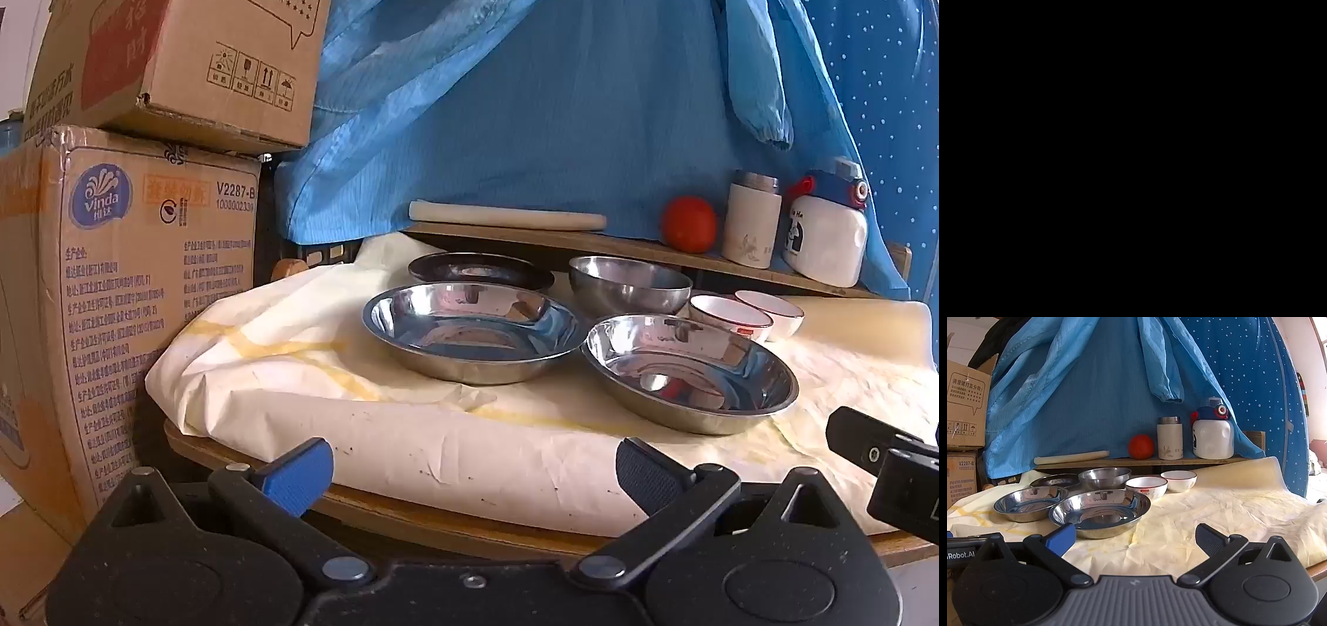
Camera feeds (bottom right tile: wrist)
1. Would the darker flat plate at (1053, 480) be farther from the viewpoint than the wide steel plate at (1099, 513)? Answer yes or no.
Yes.
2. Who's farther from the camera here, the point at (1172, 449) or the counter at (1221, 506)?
The point at (1172, 449).
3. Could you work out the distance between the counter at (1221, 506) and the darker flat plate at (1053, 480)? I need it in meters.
Approximately 0.458 meters.
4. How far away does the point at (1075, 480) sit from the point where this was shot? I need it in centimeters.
Approximately 51.1 centimeters.
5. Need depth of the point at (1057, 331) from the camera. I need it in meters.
Approximately 0.357 meters.
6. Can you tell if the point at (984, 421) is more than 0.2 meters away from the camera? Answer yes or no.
Yes.
